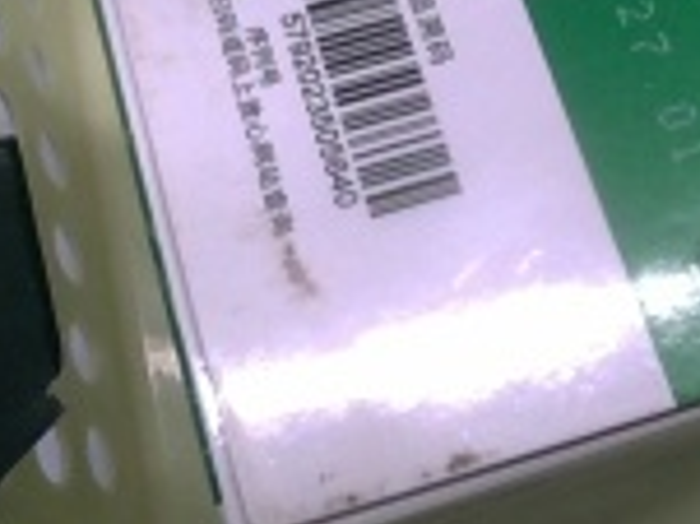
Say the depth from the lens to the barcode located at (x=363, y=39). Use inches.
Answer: about 3.6 inches
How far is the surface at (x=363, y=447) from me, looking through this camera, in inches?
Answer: about 3.3 inches
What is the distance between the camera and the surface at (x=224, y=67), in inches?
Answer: about 3.6 inches
